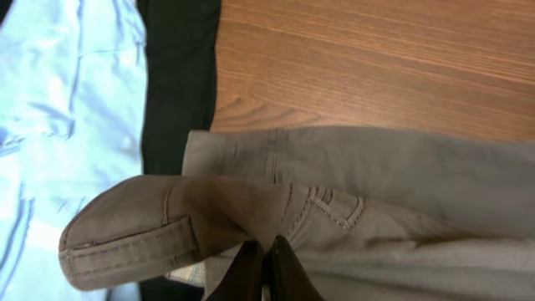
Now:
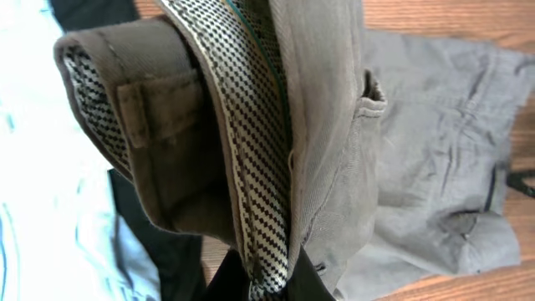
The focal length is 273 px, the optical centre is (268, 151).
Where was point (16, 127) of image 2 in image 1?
[73, 134]
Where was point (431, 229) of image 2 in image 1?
out of view
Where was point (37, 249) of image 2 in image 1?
[38, 255]
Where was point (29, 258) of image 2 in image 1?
[27, 262]
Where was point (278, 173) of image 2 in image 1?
moved
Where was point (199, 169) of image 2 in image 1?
moved
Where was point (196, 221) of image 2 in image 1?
moved
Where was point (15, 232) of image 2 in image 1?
[27, 230]
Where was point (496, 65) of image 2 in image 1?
out of view
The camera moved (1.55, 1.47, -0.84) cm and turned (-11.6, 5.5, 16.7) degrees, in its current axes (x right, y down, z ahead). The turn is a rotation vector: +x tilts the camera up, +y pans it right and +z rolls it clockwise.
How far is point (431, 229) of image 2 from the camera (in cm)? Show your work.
Same point in image 1: out of view, so can't triangulate
Depth ≈ 32.6 cm
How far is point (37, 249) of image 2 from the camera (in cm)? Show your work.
Same point in image 1: (38, 255)
Lens distortion: small
Corrected for the turn = (38, 255) rotated by (11.6, -5.5, -16.7) degrees = (44, 266)
Shift in y = 266 - 249 = 17 px
Pixels from centre = 266 - 151 = 115 px
Depth = (focal length · move down - pixels from centre · move ahead) / shift = (273 · 1.47 - 115 · (-0.84)) / 17 = (401.31 - (-96.6)) / 17 = 497.91 / 17 = 29.3 cm
